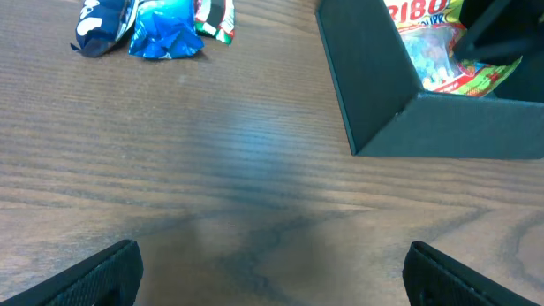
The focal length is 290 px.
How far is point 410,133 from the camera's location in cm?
20.7

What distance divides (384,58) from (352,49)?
46 millimetres

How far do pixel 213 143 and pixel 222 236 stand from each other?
67 millimetres

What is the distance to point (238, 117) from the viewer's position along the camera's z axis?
22.3 centimetres

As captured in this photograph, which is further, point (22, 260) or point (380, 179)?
point (380, 179)

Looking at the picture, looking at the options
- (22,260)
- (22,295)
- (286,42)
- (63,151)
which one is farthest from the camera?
(286,42)

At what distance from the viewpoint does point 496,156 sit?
0.26 meters

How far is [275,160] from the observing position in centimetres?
21.3

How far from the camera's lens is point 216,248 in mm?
173

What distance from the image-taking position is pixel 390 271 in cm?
19.2

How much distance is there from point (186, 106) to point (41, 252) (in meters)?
0.12

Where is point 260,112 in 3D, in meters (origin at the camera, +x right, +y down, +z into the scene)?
(-0.010, -0.032, 0.230)

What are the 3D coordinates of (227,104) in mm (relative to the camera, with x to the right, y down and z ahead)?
(-35, -38, 226)

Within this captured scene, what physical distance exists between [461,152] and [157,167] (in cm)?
24.6

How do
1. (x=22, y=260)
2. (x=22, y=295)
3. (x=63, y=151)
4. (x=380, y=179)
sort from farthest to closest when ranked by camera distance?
(x=380, y=179), (x=63, y=151), (x=22, y=260), (x=22, y=295)

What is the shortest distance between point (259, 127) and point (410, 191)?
0.13m

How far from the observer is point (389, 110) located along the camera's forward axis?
0.631ft

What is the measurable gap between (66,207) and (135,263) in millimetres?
104

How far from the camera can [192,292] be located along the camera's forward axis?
0.523 feet

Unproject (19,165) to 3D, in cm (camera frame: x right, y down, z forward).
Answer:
(-15.2, 0.8, 17.0)

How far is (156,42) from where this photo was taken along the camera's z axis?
21.2 centimetres

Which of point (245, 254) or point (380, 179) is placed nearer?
point (245, 254)

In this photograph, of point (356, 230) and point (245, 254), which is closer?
point (245, 254)
